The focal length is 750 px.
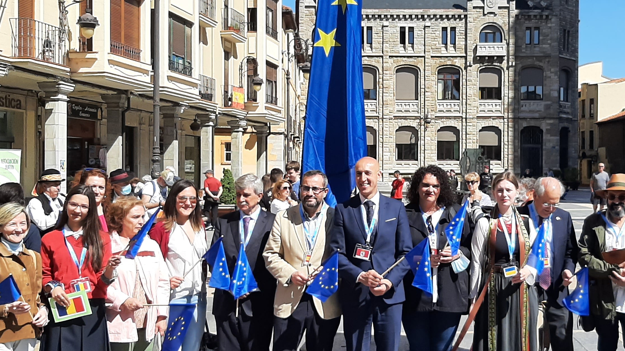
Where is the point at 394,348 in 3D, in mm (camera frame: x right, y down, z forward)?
(605, 1273, 5504)

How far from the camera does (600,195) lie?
5.69 m

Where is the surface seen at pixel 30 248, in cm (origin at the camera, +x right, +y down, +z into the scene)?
(-195, 51, 547)

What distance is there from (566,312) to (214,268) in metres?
2.79

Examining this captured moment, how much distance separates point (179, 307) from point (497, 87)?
2283 inches

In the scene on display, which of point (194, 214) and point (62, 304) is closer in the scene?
point (62, 304)

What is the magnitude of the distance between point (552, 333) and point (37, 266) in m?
3.80

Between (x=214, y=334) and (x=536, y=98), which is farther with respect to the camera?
(x=536, y=98)

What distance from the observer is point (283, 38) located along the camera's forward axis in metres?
42.3

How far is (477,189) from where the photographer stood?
33.5 feet

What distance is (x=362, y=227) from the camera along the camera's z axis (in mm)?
5424

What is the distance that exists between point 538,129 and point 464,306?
58.0 m

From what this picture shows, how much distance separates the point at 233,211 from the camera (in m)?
6.35

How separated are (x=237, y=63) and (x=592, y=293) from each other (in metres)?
27.3

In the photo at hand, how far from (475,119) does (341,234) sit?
5727 centimetres

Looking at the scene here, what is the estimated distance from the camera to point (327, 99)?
20.1 feet

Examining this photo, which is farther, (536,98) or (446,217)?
(536,98)

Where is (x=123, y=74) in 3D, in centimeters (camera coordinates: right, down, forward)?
(-522, -281, 2159)

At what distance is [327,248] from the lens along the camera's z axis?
218 inches

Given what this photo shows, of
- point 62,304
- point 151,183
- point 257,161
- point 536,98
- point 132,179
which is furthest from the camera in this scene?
point 536,98

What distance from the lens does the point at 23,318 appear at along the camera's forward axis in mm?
4955

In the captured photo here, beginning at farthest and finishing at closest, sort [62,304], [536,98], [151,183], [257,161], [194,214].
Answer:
[536,98] → [257,161] → [151,183] → [194,214] → [62,304]

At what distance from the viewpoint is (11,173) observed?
1514cm
